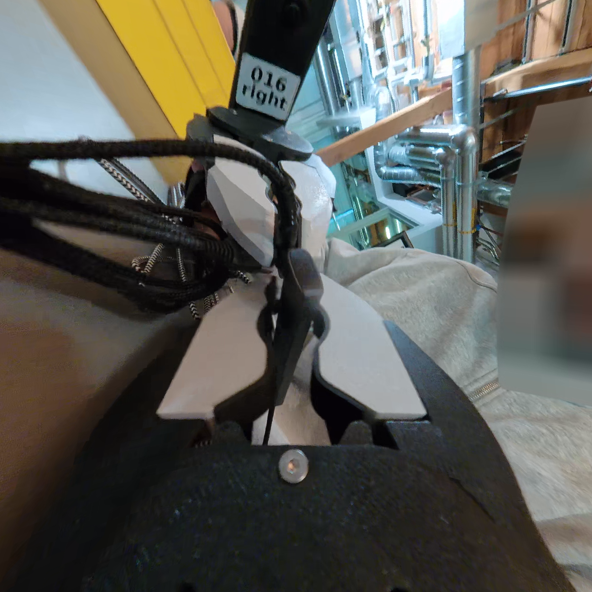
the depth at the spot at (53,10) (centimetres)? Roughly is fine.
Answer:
It's about 17 cm away.
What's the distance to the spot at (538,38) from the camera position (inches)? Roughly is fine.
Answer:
It's about 85 in away.
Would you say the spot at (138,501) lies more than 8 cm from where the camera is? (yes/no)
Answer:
no
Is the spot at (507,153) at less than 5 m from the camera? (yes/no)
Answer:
yes
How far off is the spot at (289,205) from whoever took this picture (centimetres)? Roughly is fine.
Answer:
It's 9 cm away.
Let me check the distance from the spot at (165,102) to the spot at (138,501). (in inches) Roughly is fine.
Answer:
It comes to 15 in.
